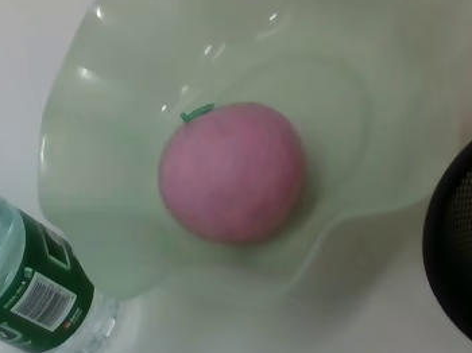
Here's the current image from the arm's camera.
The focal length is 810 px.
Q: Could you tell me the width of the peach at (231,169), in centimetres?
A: Maybe 6.5cm.
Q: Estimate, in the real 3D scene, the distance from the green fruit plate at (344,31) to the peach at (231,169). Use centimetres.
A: Best guess: 10.9cm.
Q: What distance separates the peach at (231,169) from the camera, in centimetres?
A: Close to 34.6cm.
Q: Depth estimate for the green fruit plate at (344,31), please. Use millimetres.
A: Estimated at 399mm.
